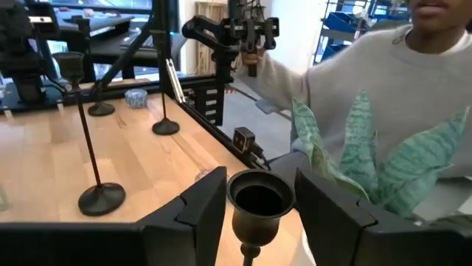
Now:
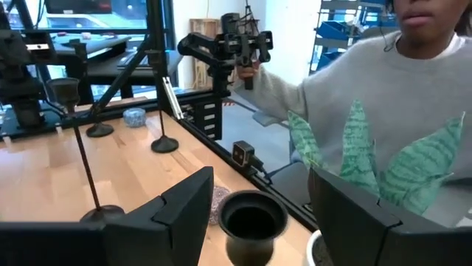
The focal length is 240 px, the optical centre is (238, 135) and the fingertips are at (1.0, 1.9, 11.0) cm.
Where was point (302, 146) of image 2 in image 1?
[305, 133]
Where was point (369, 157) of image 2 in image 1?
[370, 148]
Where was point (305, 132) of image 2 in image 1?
[309, 120]
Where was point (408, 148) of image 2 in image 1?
[410, 141]
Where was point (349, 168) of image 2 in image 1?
[350, 156]
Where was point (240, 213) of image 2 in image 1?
[248, 191]
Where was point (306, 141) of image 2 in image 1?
[309, 128]
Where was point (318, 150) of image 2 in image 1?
[320, 138]
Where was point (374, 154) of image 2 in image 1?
[375, 145]
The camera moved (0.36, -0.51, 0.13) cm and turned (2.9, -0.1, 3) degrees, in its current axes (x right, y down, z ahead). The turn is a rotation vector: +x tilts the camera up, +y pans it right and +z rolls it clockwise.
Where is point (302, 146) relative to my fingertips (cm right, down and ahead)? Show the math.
In image 1: (305, 133)
Lens distortion: small
Without the rotation = (305, 133) rotated by (-2.9, 0.1, -3) degrees = (306, 142)
Disparity in x = 306 - 302 = 4 px, too small to triangulate
Estimated depth ≈ 27.0 cm
Right of the camera = (x - centre x) * depth / focal length = (302 - 238) * 27.0 / 240 = 7.2 cm
Down from the camera = (y - centre y) * depth / focal length = (146 - 135) * 27.0 / 240 = 1.2 cm
From the fingertips = (right, down, depth) - fingertips = (7.2, 1.2, 27.0) - (1.0, 1.9, 11.0) = (6.2, -0.7, 16.0) cm
Between the fingers? no
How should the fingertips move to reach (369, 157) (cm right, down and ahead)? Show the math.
In image 1: (370, 148)
Lens distortion: small
Without the rotation = (370, 148) rotated by (-2.9, 0.1, -3) degrees = (372, 153)
Disparity in y = 153 - 157 = -4 px, too small to triangulate
Estimated depth ≈ 24.6 cm
Right of the camera ≈ 13.6 cm
Down from the camera ≈ 2.3 cm
From the fingertips = (right, down, depth) - fingertips = (13.6, 2.3, 24.6) - (1.0, 1.9, 11.0) = (12.6, 0.4, 13.6) cm
Between the fingers? no
